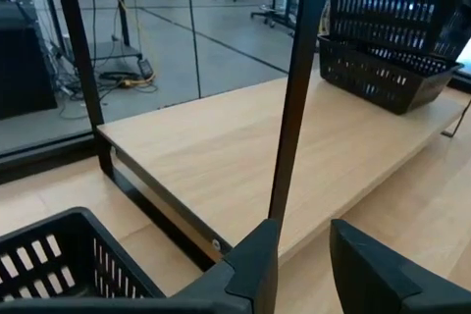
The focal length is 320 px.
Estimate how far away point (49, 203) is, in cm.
25.8
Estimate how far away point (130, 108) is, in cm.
232.5
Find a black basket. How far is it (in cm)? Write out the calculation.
Pixel: (399, 78)
Edges: (379, 105), (391, 49)
Apparent span = sqrt((391 - 379)^2 + (105 - 49)^2) = 57 px
True span: about 6.6 cm
Depth = focal length * true span / apparent span = 320 * 6.6 / 57 = 37.1 cm
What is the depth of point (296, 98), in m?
0.118
